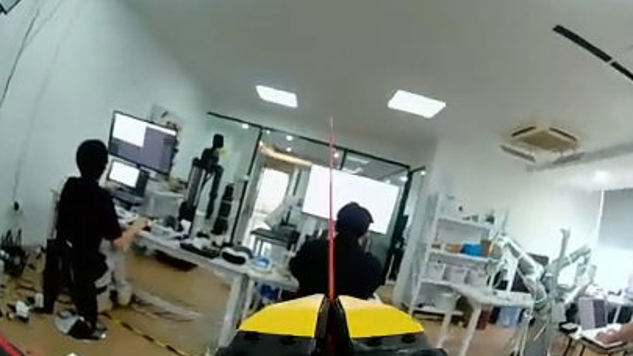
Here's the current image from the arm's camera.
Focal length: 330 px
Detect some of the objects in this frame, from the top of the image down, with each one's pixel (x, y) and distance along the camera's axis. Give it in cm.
- computer monitor: [149, 145]; 222.3 cm
- computer monitor: [125, 175]; 222.7 cm
- white shelving unit: [430, 267]; 430.3 cm
- white desk: [243, 280]; 177.6 cm

